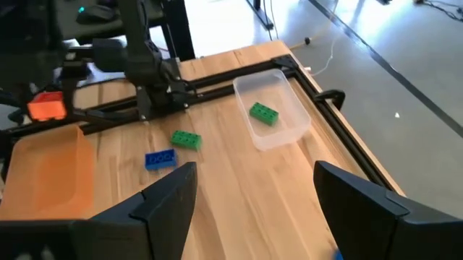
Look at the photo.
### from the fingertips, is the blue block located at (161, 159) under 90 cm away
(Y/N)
Y

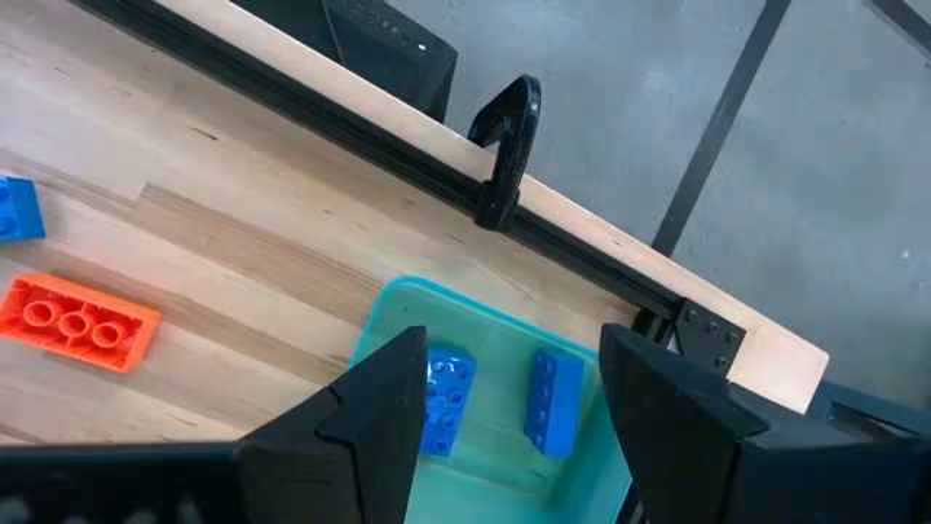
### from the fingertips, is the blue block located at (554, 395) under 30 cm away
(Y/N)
Y

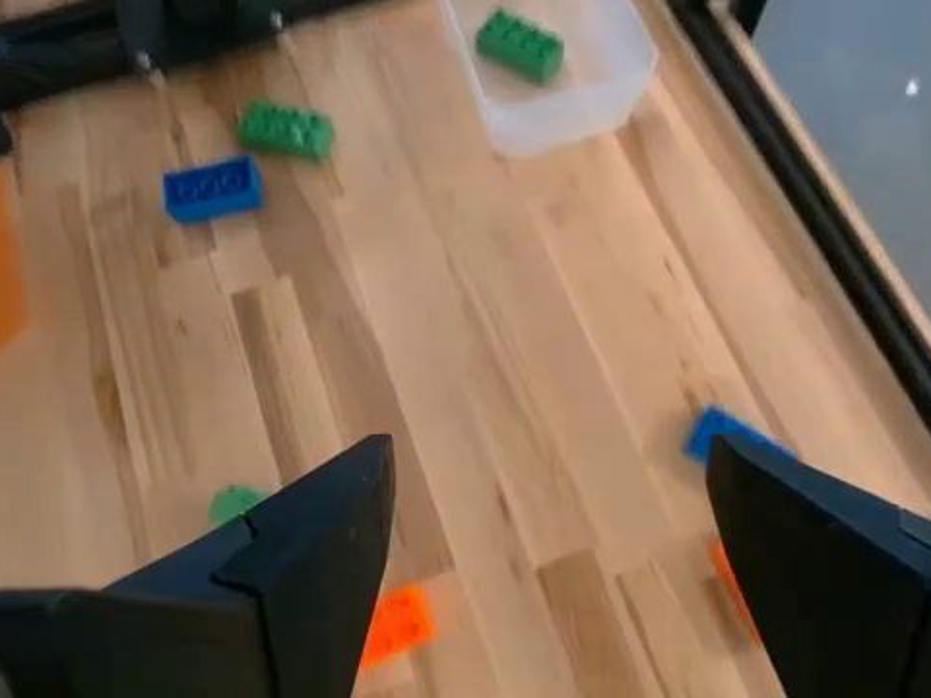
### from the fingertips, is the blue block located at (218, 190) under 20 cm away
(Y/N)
N

